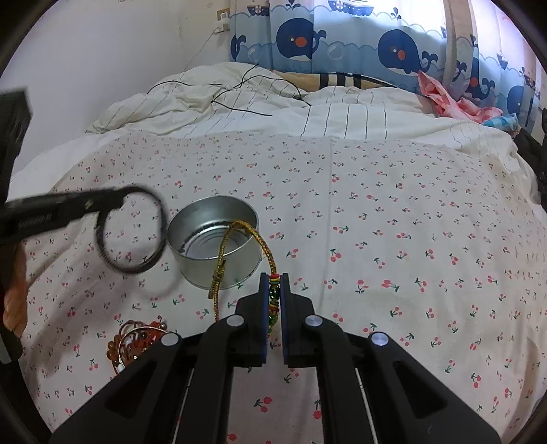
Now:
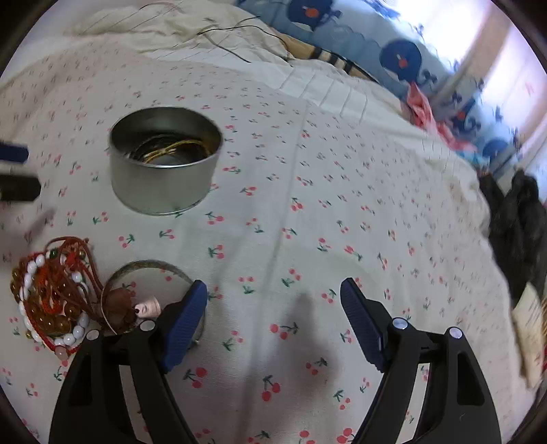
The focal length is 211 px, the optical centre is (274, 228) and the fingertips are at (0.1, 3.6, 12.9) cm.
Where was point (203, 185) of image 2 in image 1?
[254, 260]
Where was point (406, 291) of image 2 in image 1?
[451, 304]
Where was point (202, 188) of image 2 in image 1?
[254, 260]
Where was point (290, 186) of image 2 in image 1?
[328, 238]
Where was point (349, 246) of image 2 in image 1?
[386, 280]
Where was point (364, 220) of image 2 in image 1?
[401, 248]
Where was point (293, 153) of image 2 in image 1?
[327, 203]
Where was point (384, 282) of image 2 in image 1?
[426, 303]
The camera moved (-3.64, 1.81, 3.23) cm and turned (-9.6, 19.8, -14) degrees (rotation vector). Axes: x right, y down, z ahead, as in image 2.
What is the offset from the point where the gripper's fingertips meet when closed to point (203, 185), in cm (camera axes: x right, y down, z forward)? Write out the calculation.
Match in image 1: (254, 260)
Lens distortion: too large to triangulate
Estimated depth ≈ 15.9 cm
Right of the camera ≈ -5.6 cm
Down from the camera ≈ -3.4 cm
From the fingertips = (right, down, depth) − fingertips = (-5.6, -3.4, 15.9) − (0.1, 3.6, 12.9) = (-5.7, -7.0, 3.0) cm
If I closed now, would that point be between the fingertips? no
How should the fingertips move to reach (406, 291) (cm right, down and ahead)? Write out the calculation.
Match in image 1: (451, 304)
Lens distortion: too large to triangulate
Estimated depth ≈ 17.6 cm
Right of the camera ≈ 13.4 cm
Down from the camera ≈ 6.3 cm
From the fingertips = (right, down, depth) − fingertips = (13.4, 6.3, 17.6) − (0.1, 3.6, 12.9) = (13.3, 2.7, 4.7) cm
If I closed now, would that point be between the fingertips? no
